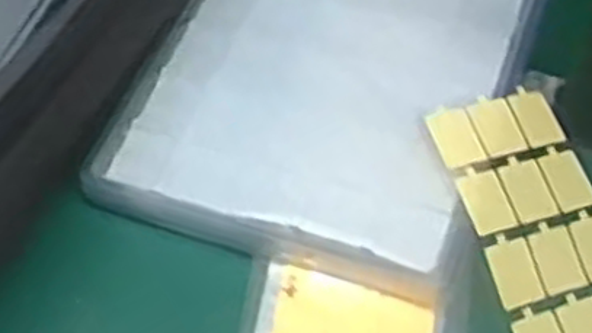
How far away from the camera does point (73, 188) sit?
0.56 m

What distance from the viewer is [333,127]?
0.56 meters

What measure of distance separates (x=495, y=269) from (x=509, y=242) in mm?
18

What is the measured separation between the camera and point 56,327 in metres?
0.54

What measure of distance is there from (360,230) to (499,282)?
81 millimetres

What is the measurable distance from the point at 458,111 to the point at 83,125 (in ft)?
0.73

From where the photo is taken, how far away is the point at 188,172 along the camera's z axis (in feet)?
1.81

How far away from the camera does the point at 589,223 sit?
1.747 ft

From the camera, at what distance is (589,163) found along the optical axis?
556mm

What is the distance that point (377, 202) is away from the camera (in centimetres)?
52.7

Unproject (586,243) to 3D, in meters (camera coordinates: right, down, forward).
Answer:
(0.165, 0.044, 0.528)

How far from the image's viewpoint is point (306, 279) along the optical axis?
1.706ft

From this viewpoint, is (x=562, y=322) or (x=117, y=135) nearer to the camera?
(x=562, y=322)

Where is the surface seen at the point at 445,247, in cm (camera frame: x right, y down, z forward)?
(8.2, 4.4, 50.9)

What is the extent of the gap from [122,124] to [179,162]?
48 mm

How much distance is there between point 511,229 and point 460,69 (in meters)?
0.11

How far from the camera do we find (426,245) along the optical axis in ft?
1.68

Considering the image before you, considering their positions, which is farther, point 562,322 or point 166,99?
point 166,99

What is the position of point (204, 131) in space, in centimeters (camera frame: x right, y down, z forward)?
(-5.6, -2.1, 56.8)

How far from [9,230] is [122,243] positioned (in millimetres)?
65
